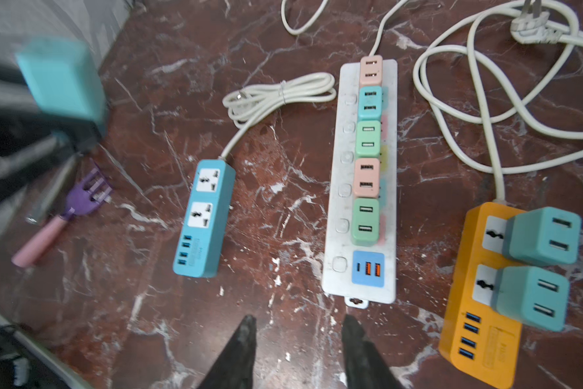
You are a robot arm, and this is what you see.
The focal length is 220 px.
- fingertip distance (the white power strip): 17 centimeters
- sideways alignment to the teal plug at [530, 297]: 18 centimeters right
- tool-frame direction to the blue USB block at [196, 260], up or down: down
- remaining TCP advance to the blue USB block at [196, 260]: 17 centimeters
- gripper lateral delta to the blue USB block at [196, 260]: 13 centimeters left
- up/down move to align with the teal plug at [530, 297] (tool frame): 5 centimeters down
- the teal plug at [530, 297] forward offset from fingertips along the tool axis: 6 centimeters
